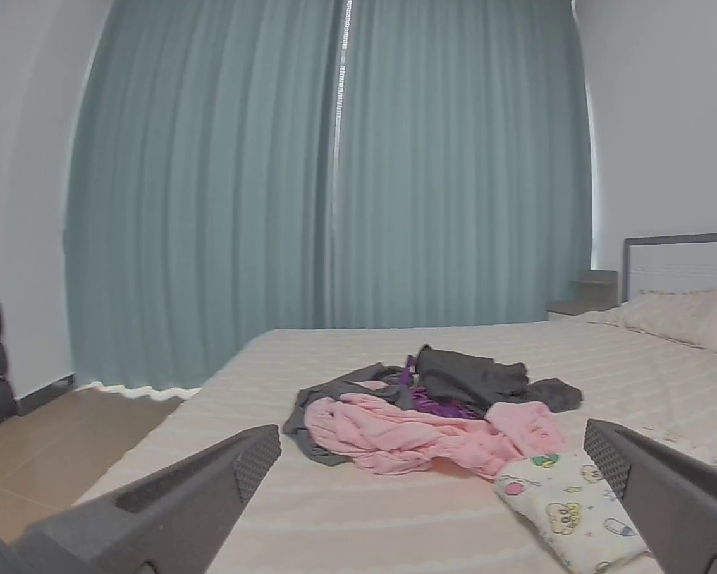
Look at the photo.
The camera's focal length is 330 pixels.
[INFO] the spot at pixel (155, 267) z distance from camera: 1.67 meters
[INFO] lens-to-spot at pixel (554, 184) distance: 1.78 meters
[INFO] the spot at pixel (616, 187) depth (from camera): 1.57 meters
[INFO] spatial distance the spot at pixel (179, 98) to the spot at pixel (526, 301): 2.34 meters
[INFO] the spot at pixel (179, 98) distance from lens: 1.61 meters
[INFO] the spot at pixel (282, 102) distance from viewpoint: 1.64 meters
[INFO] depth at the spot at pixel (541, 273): 1.85 meters
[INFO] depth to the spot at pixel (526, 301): 1.83 meters
